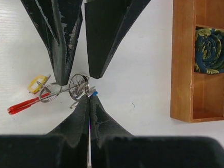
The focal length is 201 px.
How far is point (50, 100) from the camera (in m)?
0.298
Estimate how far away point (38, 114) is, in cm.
29.4
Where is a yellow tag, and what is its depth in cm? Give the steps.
Position in the image: (37, 85)
Edge pixels: (30, 92), (43, 75)
Size in pixels = √((43 − 30)² + (92 − 75)²) = 21 px
True size ≈ 3.0 cm
Distance from the camera = focal length × true size ÷ size in pixels = 201 × 3.0 ÷ 21 = 28.7 cm
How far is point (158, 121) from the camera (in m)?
0.378
